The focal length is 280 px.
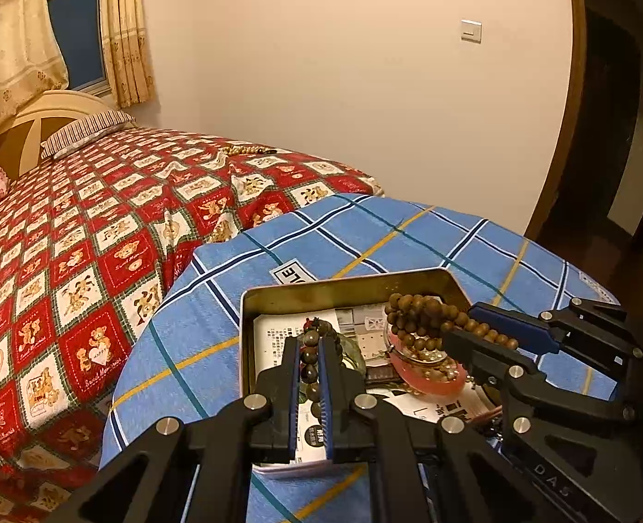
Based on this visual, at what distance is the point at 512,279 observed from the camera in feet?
0.995

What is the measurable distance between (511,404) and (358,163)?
150.6 centimetres

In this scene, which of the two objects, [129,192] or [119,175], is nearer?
[129,192]

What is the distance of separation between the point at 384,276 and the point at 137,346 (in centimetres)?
24.6

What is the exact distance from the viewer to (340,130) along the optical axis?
141.3 cm

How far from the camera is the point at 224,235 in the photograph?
1.218 ft

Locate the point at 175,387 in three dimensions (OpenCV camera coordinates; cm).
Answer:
(-12.2, 10.5, 19.9)

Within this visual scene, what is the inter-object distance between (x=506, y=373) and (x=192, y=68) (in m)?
2.561

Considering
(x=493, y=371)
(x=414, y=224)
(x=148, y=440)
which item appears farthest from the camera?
(x=414, y=224)

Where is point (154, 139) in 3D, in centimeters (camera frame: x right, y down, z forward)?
(-65.3, -49.2, 90.8)

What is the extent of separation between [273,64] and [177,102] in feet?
3.203

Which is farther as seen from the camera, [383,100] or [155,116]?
[155,116]

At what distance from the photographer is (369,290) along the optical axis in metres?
0.265

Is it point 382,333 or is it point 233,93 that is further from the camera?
point 233,93

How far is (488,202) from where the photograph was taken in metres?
1.135

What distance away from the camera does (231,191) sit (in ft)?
1.402

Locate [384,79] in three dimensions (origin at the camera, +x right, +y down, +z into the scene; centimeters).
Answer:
(30.2, -84.9, 110.8)

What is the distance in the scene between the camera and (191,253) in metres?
0.344

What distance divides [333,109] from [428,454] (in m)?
1.557

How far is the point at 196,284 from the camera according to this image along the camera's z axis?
279 mm

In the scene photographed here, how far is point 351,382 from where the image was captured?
92mm

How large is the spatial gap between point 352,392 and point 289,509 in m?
0.139

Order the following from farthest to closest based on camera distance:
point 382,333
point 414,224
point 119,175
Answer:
point 119,175
point 414,224
point 382,333
